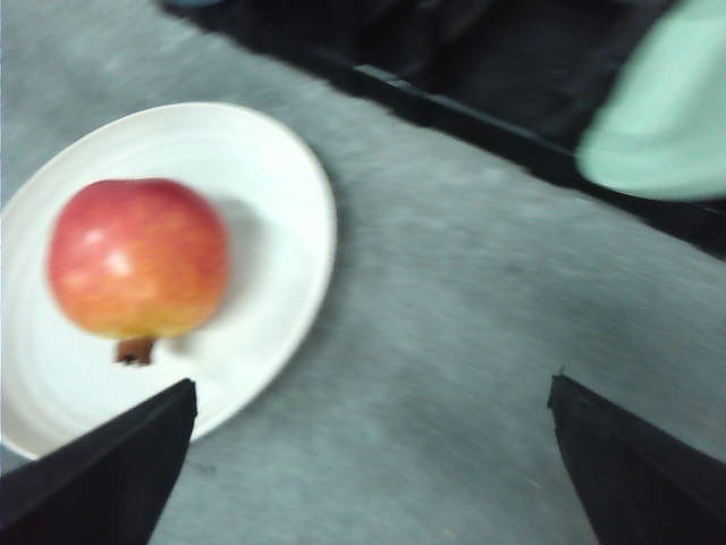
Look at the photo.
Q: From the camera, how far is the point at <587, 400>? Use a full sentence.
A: In this image, the depth of the point at <587, 400> is roughly 11.0cm.
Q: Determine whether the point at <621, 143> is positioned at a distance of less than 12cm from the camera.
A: no
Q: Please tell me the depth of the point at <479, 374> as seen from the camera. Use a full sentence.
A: The point at <479, 374> is at a depth of 23.3cm.
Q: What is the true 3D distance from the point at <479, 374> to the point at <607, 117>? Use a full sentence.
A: A string stretched from the point at <479, 374> to the point at <607, 117> would measure 13.5cm.
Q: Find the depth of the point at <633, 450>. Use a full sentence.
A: The estimated depth of the point at <633, 450> from the camera is 8.9cm.
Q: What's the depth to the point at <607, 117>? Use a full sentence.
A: The point at <607, 117> has a depth from the camera of 24.4cm.
